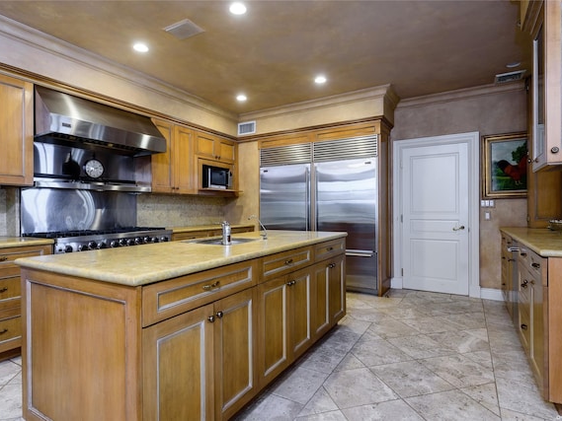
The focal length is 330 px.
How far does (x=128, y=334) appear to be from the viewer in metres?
1.23

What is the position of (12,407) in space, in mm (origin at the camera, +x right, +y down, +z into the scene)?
(-1604, 1178, 1921)

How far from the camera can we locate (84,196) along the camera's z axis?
3.60 m

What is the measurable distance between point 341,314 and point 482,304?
82.8 inches

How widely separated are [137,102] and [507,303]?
475 centimetres

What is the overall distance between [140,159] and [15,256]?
189 centimetres

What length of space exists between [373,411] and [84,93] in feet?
12.4

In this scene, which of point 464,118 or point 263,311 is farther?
point 464,118

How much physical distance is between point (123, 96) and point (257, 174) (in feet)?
7.55

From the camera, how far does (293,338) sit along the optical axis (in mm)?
2285

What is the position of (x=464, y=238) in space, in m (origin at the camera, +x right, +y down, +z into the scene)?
(2.46, 0.37, 4.42)

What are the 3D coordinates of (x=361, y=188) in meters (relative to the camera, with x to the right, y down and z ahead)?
(1.10, -0.30, 4.47)

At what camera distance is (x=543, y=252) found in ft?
6.09

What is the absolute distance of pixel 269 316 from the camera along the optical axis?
201 cm

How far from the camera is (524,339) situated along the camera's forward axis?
96.7 inches

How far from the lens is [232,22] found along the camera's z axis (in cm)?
275

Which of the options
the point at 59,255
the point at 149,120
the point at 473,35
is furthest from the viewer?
the point at 149,120

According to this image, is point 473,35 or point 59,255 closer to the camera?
point 59,255

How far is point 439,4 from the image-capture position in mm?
2541

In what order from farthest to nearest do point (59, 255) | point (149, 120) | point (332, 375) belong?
point (149, 120) → point (332, 375) → point (59, 255)

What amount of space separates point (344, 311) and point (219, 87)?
10.2 feet

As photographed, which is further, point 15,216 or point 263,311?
point 15,216

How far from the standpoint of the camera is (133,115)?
3.79 m
